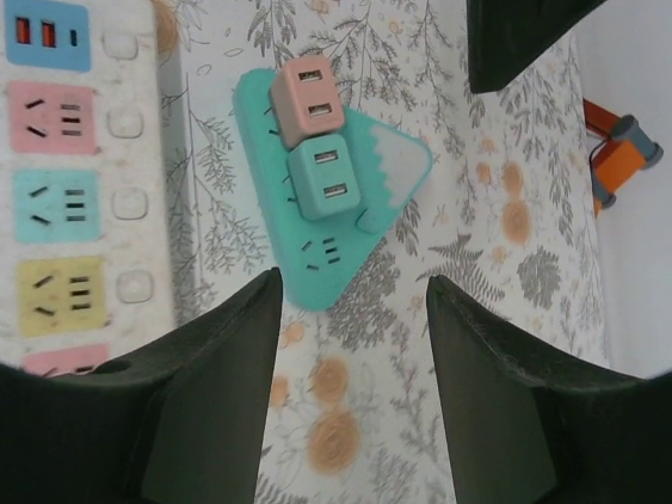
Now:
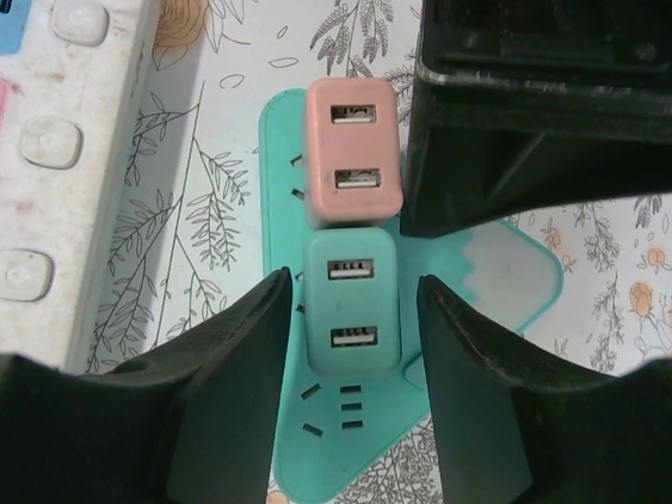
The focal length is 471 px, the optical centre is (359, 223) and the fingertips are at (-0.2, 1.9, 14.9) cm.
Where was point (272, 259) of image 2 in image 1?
[264, 176]
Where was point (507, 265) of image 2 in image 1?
[400, 154]
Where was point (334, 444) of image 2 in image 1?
[327, 273]
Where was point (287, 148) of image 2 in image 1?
[259, 106]
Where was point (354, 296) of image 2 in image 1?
[331, 170]
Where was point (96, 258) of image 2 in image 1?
[164, 190]
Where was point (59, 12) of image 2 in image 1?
[108, 40]
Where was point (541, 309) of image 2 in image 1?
[423, 177]
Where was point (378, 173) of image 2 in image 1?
[329, 105]
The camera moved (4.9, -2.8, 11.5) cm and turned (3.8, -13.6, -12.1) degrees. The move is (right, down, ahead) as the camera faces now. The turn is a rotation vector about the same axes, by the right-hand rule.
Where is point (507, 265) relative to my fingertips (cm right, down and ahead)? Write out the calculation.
Same point in image 1: (400, 154)
Lens distortion: small
Without the rotation = (400, 154) rotated by (-3.8, 13.6, 12.1) degrees = (527, 205)
Shift in y = 205 - 265 = -60 px
Pixels from centre = 205 - 223 = -18 px
Depth = (focal length * move down - pixels from centre * move ahead) / shift = (471 * (-2.8) - (-18) * 11.5) / (-60) = (-1318.8 - (-207)) / (-60) = -1111.8 / (-60) = 18.5 cm
Right of the camera = (x - centre x) * depth / focal length = (507 - 359) * 18.5 / 471 = 5.8 cm
Down from the camera = (y - centre y) * depth / focal length = (265 - 223) * 18.5 / 471 = 1.6 cm
From the fingertips = (right, down, depth) - fingertips = (5.8, 1.6, 18.5) - (-0.2, 1.9, 14.9) = (6.0, -0.3, 3.6) cm
If I closed now, would that point be between the fingertips? no
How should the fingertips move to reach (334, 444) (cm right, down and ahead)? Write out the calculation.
Same point in image 1: (327, 273)
Lens distortion: small
Without the rotation = (327, 273) rotated by (-3.8, 13.6, 12.1) degrees = (426, 309)
Shift in y = 309 - 444 = -135 px
Pixels from centre = 309 - 223 = 86 px
Depth = (focal length * move down - pixels from centre * move ahead) / shift = (471 * (-2.8) - 86 * 11.5) / (-135) = (-1318.8 - 989) / (-135) = -2307.8 / (-135) = 17.1 cm
Right of the camera = (x - centre x) * depth / focal length = (334 - 359) * 17.1 / 471 = -0.9 cm
Down from the camera = (y - centre y) * depth / focal length = (444 - 223) * 17.1 / 471 = 8.0 cm
From the fingertips = (right, down, depth) - fingertips = (-0.9, 8.0, 17.1) - (-0.2, 1.9, 14.9) = (-0.7, 6.1, 2.2) cm
If I closed now, would that point be between the fingertips? no
